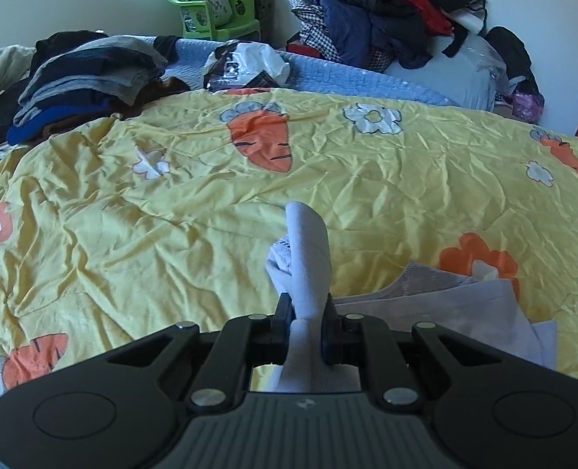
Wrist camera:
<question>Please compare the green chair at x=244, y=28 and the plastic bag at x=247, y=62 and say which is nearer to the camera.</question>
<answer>plastic bag</answer>
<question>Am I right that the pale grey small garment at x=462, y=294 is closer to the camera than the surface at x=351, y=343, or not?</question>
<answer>no</answer>
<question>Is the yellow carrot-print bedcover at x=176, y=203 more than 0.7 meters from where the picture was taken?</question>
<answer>no</answer>
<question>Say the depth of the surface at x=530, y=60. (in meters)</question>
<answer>1.272</answer>
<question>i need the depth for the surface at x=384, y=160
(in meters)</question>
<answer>0.409</answer>
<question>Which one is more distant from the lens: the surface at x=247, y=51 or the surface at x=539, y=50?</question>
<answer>surface at x=539, y=50</answer>
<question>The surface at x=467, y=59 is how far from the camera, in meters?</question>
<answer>1.213</answer>
